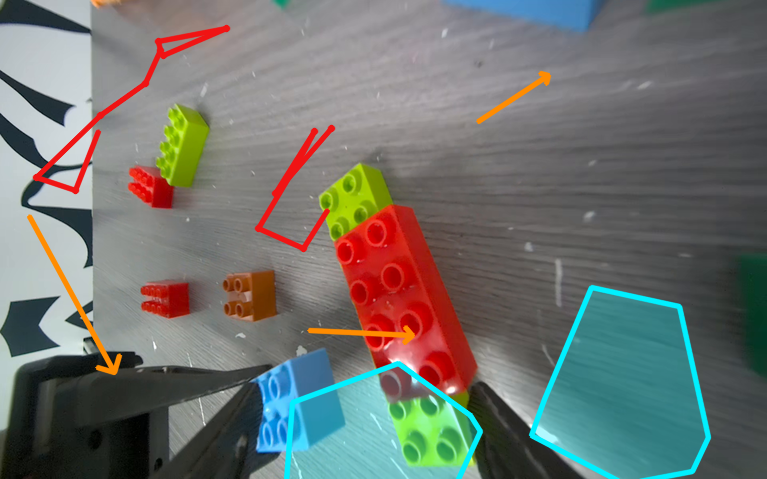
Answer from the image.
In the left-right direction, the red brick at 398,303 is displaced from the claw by 0.011 m right.
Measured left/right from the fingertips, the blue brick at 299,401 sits 0.029 m left.
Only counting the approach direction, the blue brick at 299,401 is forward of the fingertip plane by 0.007 m.
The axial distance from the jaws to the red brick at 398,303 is 0.024 m.
